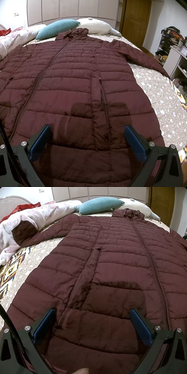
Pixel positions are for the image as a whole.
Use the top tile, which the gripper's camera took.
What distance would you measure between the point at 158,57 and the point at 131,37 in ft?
3.784

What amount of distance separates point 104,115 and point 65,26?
0.863 metres

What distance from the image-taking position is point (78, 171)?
77 mm

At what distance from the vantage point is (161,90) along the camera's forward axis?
23.3 centimetres

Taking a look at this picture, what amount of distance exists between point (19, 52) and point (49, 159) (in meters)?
0.491

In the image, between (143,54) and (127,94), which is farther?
(143,54)

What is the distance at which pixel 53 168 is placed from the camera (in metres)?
0.073

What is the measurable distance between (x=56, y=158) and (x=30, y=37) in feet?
3.614

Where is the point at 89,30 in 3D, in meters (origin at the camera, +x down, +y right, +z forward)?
(-0.608, -0.027, 0.694)

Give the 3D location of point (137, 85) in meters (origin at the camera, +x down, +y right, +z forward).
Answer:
(-0.020, 0.103, 0.188)

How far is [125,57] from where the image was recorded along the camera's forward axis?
298mm

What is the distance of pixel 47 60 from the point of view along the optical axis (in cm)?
25.5

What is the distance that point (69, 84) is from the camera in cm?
17.7

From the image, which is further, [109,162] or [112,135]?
[112,135]

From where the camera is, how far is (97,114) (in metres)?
0.137

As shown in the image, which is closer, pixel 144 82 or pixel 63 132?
pixel 63 132

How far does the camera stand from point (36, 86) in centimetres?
17.0
